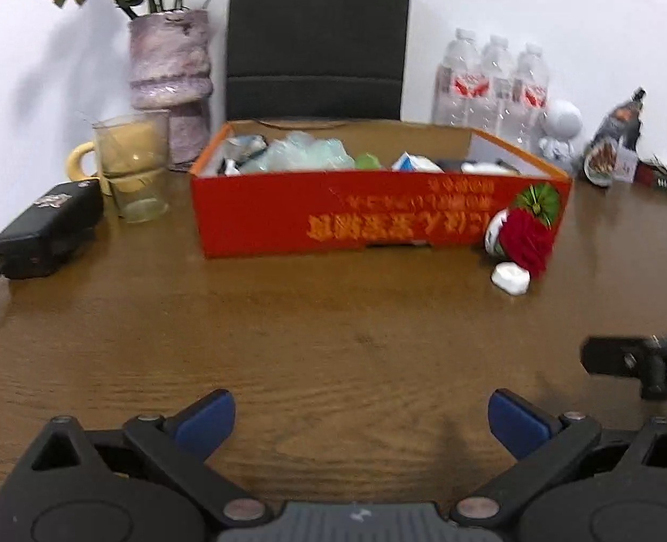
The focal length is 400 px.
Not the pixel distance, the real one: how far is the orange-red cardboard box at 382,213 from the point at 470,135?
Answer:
28.7 cm
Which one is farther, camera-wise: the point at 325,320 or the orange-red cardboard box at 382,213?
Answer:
The orange-red cardboard box at 382,213
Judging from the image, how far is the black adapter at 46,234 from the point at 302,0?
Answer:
43.0 cm
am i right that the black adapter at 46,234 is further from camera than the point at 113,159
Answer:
No
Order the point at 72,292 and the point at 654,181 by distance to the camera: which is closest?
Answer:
The point at 72,292
